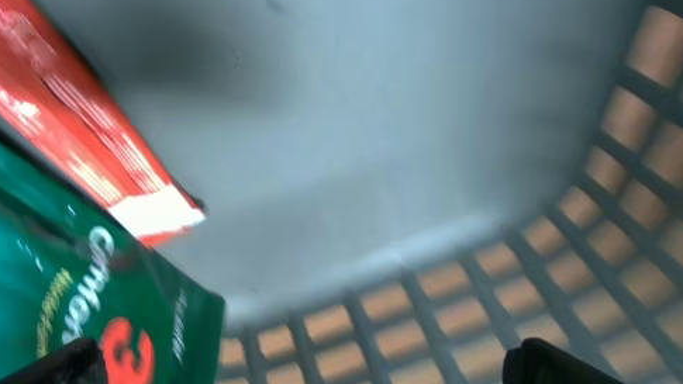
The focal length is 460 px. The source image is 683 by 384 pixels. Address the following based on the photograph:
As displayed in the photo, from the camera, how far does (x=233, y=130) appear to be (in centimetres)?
16.3

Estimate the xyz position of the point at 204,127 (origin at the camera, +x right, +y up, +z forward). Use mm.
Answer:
(-48, 23, 158)

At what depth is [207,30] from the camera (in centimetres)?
13.2

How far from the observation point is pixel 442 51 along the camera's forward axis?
16.6cm

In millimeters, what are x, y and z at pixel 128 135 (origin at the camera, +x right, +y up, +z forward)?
(-69, 18, 143)

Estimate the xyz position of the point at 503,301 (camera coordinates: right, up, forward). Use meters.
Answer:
(0.086, -0.059, 0.248)

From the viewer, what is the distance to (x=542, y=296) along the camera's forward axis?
24.4 cm

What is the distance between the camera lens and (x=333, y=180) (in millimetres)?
202

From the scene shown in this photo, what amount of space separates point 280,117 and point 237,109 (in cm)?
1.7

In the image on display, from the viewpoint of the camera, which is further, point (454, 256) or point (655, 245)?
point (454, 256)

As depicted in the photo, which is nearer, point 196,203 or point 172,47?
point 172,47

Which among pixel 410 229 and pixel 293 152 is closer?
pixel 293 152

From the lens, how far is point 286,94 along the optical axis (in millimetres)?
160

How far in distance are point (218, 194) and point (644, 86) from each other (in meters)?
0.166

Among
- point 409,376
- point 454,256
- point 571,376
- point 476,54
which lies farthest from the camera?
point 454,256

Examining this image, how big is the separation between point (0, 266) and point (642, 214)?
0.237m

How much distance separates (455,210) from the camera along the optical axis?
0.249 meters

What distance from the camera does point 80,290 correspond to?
14.3 cm

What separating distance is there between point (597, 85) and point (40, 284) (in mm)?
214

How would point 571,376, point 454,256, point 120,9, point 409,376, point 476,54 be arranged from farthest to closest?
point 454,256, point 409,376, point 476,54, point 120,9, point 571,376

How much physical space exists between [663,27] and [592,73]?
0.113 ft

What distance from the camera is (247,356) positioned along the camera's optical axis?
0.253 meters

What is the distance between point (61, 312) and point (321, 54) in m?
0.116
